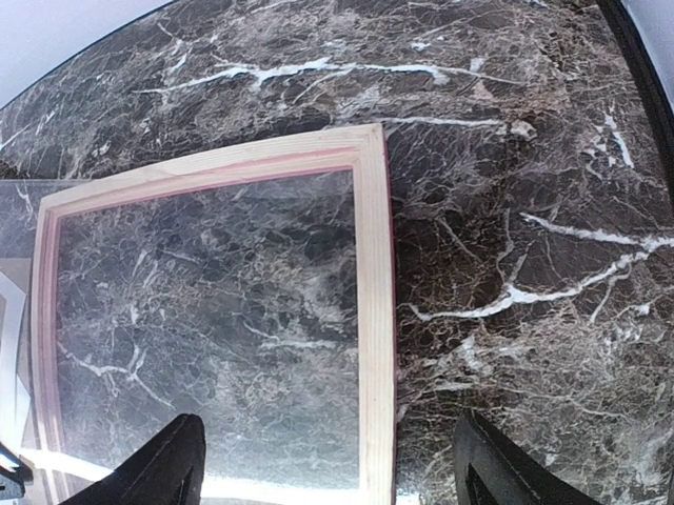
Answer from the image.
the depth at the frame rail at 375,316? (Unit: m) Number only. Answer: 0.181
the depth at the spot at 315,44? (Unit: m) Number only. Answer: 0.241
the depth at the spot at 43,173? (Unit: m) Number only. Answer: 0.318
the depth at the spot at 319,136? (Unit: m) Number only. Answer: 0.206
the depth at the spot at 365,459? (Unit: m) Number only. Answer: 0.175
the depth at the spot at 316,408? (Unit: m) Number only. Answer: 0.203
The spot at 319,136 from the frame rail at 375,316, distance? (Unit: m) Number only. Answer: 0.108
